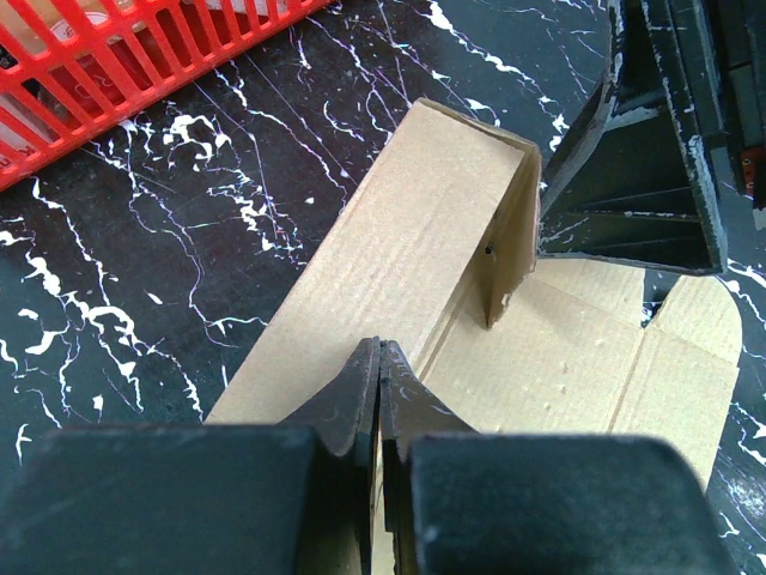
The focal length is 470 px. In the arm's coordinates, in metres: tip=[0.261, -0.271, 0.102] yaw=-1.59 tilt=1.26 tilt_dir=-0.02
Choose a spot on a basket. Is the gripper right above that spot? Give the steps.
Basket: at (86, 62)
Going straight down, the gripper lands at: (382, 400)
Gap right in the image ≈ -0.166 m
Gap up in the image ≈ 0.177 m
Image right, in the arm's axes = (cos(yaw), sin(yaw)) = (cos(-1.59), sin(-1.59)) = (-0.019, -1.000)
Image up, in the arm's axes = (-sin(yaw), cos(yaw)) = (1.000, -0.019)
Move = gap right · image right + gap up · image up = -0.166 · (-0.019, -1.000) + 0.177 · (1.000, -0.019) = (0.180, 0.163) m
Goal = tip + move = (0.261, -0.271) + (0.180, 0.163) = (0.441, -0.108) m
Length of the move = √(0.180² + 0.163²) = 0.243 m
Lined up (within 0.02 m)? 0.243 ≥ 0.02, so no
